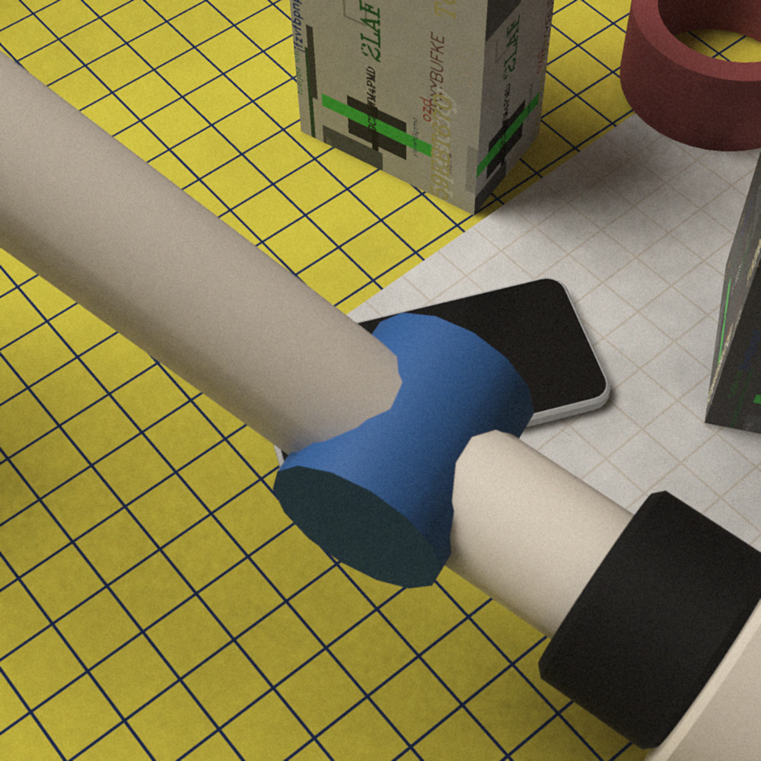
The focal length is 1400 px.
Which of these two is further from the camera: point x=113, y=472, point x=457, y=552? Answer: point x=113, y=472
What's the distance from my viewpoint to point x=32, y=688 (inches)? Just the number. Answer: 21.6
Camera-to-point x=264, y=433 range (inches)? Just the number. Answer: 16.5
Depth estimate for point x=440, y=579, please. (Unit: inches) Just the number. Answer: 22.6
Quick check: how far is point x=440, y=579 from point x=462, y=587 (inches)? Just the number. Answer: 0.4
What depth would a depth sensor at the camera report for point x=462, y=587 (inches)? Just the number. Answer: 22.5
Estimate the distance that separates point x=113, y=472 and point x=457, y=552. (Unit: inches) Just the number. Answer: 9.2
Is point x=386, y=55 more distant from the camera than 16 in? (yes/no) Answer: Yes
